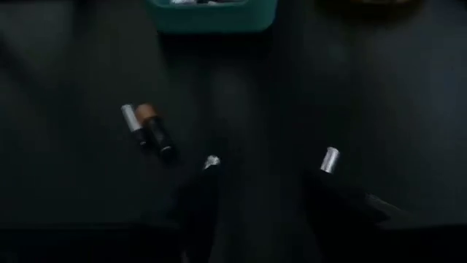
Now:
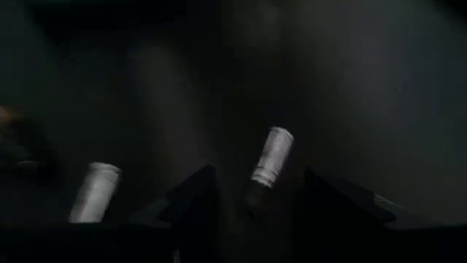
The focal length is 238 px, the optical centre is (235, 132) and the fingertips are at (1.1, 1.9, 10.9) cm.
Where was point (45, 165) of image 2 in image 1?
[173, 148]
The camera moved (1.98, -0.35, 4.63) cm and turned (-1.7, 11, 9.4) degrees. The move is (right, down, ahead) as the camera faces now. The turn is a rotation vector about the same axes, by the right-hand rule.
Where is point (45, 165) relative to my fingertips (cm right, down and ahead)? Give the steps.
Same point in image 1: (173, 148)
Lens distortion: small
With the camera's turn undone = (173, 148) rotated by (1.7, -11, -9.4) degrees = (125, 156)
Disparity in x = 125 - 45 = 80 px
Pixels from centre = 125 - 235 = -110 px
Depth = (focal length * move right - pixels from centre * move ahead) / disparity = (238 * 1.98 - (-110) * 4.63) / 80 = (471.24 - (-509.3)) / 80 = 980.54 / 80 = 12.3 cm
Right of the camera: about -10.0 cm
Down from the camera: about 1.7 cm
Offset = (right, down, depth) - fingertips = (-10.0, 1.7, 12.3) - (1.1, 1.9, 10.9) = (-11.1, -0.2, 1.4) cm
Would closing now pinch that exact spot? no
